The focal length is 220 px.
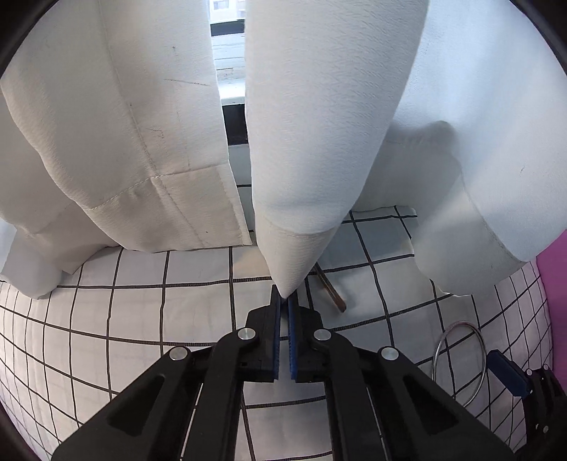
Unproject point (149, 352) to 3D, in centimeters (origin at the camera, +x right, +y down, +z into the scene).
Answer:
(-9.3, 7.8, 11.4)

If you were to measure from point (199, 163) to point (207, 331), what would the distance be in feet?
0.34

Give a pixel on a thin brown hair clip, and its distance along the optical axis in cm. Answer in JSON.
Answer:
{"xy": [331, 289], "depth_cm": 14.5}

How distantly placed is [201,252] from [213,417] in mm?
131

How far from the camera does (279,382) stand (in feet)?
0.37

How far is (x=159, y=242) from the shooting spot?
145mm

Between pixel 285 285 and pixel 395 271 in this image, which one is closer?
pixel 285 285

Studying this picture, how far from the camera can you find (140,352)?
112 mm

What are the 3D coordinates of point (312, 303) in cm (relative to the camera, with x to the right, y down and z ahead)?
(1.9, 4.3, 14.3)

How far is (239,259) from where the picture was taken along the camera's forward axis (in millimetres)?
158

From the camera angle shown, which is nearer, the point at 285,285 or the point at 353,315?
the point at 285,285

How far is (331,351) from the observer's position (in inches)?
2.78

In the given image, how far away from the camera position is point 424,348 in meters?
0.12

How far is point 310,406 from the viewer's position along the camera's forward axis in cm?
10.5

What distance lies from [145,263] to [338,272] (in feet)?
0.50

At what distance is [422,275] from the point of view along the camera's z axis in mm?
157

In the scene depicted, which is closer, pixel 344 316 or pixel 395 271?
pixel 344 316

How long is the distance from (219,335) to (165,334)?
0.130 ft
